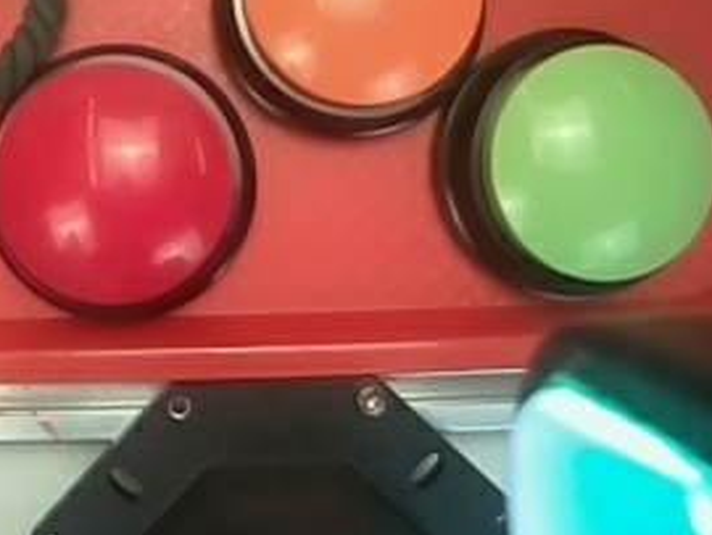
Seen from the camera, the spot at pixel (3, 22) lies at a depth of 26.2 centimetres.
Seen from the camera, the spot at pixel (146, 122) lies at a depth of 24.3 centimetres.
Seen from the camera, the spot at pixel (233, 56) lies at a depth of 26.3 centimetres.
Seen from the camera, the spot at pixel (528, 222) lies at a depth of 26.7 centimetres.
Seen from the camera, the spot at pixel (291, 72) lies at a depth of 25.0 centimetres.
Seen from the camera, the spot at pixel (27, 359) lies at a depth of 26.1 centimetres.
